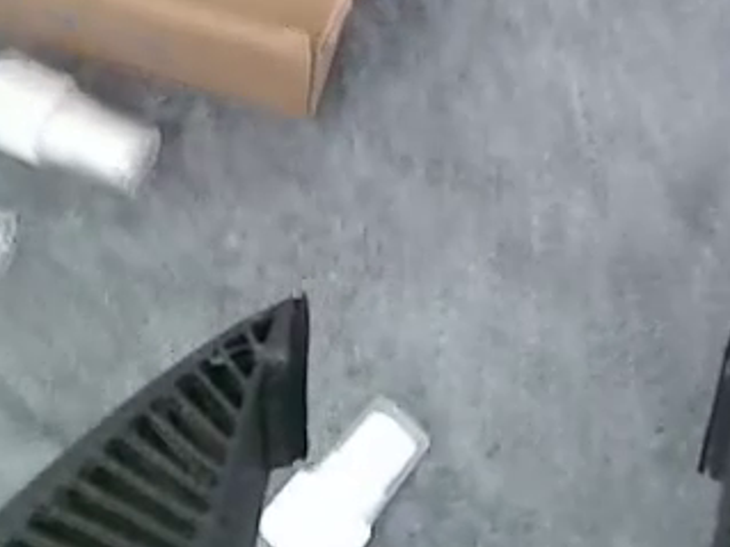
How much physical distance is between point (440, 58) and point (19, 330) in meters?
0.126

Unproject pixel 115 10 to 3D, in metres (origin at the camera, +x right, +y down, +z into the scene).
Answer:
(-0.054, -0.057, 0.222)

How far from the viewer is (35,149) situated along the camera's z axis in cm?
25.3

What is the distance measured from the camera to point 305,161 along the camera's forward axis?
0.866 ft

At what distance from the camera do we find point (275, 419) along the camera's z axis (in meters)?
0.126

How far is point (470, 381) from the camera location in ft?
0.842

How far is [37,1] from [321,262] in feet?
0.297

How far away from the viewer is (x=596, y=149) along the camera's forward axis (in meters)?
0.265

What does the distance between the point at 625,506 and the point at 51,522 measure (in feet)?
0.599

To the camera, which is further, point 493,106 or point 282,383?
point 493,106

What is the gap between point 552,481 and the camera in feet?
0.831

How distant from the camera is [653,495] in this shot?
0.829 ft

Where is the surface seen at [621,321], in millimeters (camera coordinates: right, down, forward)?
(64, 12, 259)

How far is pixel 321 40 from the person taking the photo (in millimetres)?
218

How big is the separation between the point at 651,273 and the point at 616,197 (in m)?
0.021
